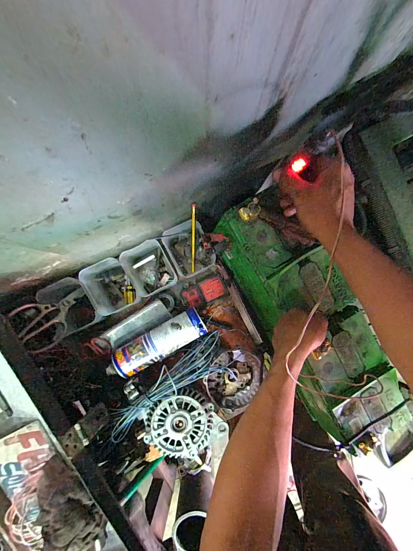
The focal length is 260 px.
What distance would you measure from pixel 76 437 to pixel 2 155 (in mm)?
387

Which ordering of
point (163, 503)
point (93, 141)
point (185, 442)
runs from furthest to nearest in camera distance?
point (163, 503), point (185, 442), point (93, 141)

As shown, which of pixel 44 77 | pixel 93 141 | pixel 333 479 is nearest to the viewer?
pixel 44 77

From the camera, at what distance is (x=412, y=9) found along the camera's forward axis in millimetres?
306

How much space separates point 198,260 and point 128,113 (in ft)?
1.34

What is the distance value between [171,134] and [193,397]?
45.4 cm

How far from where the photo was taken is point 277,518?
23.7cm

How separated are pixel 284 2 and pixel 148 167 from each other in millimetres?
189

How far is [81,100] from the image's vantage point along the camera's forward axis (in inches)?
8.38

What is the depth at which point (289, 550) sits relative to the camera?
1.343 feet

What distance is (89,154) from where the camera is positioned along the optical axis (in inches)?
10.50

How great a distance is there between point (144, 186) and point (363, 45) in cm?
30.4

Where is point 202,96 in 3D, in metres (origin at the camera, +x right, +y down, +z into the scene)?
(0.000, -0.160, 0.268)

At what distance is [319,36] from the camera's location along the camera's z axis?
0.27 metres

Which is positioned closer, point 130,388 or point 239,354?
point 130,388

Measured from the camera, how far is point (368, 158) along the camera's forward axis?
0.38 m

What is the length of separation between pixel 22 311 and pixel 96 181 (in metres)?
0.35

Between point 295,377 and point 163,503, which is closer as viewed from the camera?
point 295,377

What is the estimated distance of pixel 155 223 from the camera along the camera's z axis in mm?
537

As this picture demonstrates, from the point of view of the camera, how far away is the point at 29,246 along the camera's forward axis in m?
0.40

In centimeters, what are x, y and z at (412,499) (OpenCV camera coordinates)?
(91.0, 99.4, 94.3)

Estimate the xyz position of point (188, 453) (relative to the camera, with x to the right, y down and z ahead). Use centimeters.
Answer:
(-3.3, 35.9, 47.8)

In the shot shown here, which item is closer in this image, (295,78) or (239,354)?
(295,78)
